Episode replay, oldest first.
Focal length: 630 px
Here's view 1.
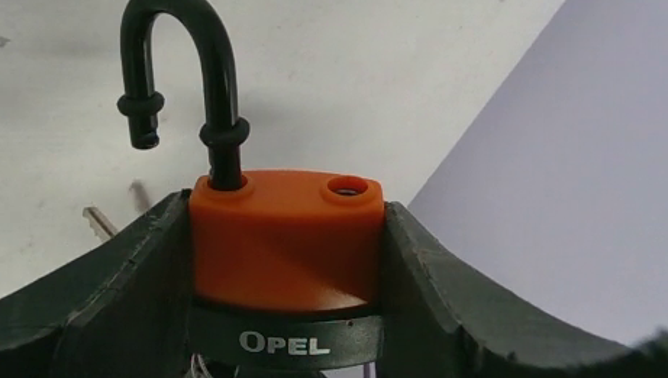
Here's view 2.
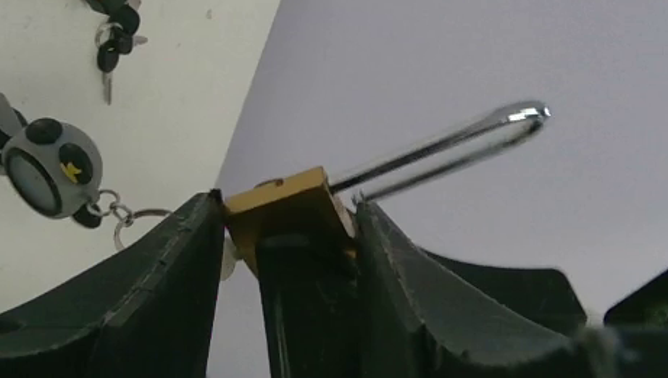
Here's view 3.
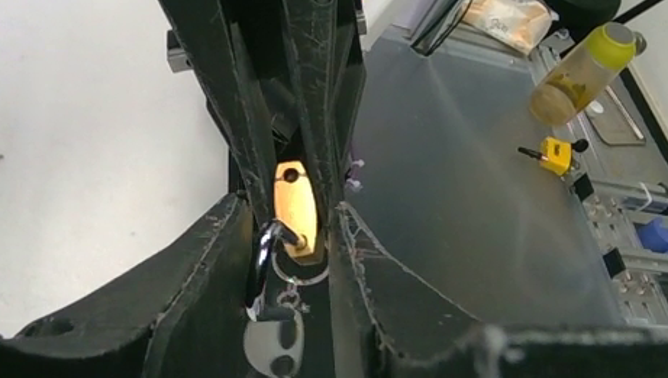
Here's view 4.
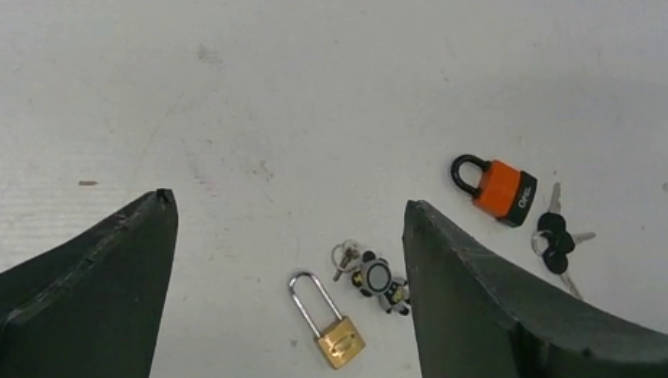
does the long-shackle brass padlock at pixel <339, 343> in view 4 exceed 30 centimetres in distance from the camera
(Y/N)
Y

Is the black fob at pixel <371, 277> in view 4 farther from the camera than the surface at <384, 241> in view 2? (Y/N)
Y

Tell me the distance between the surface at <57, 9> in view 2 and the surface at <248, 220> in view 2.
31.0 centimetres

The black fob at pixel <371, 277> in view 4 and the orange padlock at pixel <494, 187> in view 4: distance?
13.2 centimetres

